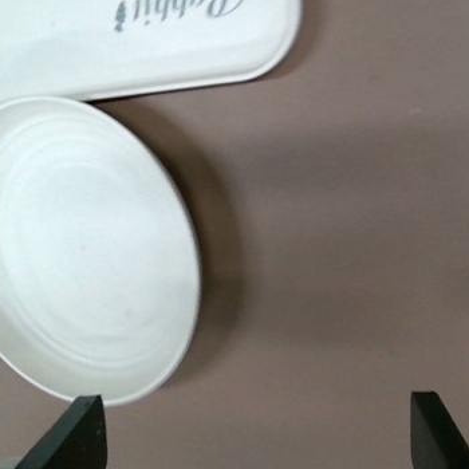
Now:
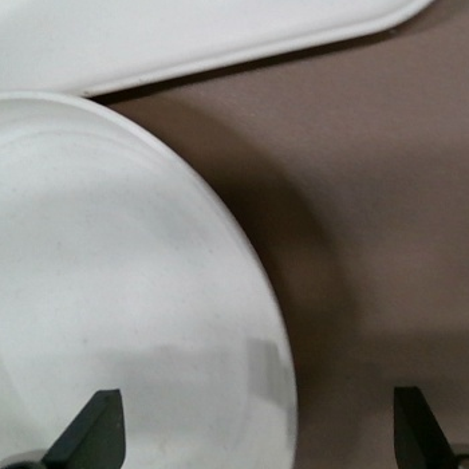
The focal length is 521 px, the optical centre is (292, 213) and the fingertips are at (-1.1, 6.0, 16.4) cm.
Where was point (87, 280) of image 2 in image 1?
[86, 211]
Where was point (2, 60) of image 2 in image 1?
[34, 70]
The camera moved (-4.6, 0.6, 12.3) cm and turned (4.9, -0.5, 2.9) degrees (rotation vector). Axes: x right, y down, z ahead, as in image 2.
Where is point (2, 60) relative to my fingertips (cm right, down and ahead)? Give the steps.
In image 1: (34, 70)
Lens distortion: small
Without the rotation = (34, 70) rotated by (-4.9, 0.5, -2.9) degrees = (39, 130)
Disparity in y = 130 - 60 = 70 px
Pixels from centre = 130 - 213 = -83 px
Depth = (focal length * move down - pixels from centre * move ahead) / disparity = (521 * 0.6 - (-83) * 12.3) / 70 = (312.6 - (-1020.9)) / 70 = 1333.5 / 70 = 19.1 cm
Right of the camera = (x - centre x) * depth / focal length = (2 - 292) * 19.1 / 521 = -10.6 cm
Down from the camera = (y - centre y) * depth / focal length = (60 - 213) * 19.1 / 521 = -5.6 cm
From the fingertips = (right, down, depth) - fingertips = (-10.6, -5.6, 19.1) - (-1.1, 6.0, 16.4) = (-9.5, -11.6, 2.7) cm
Between the fingers? no
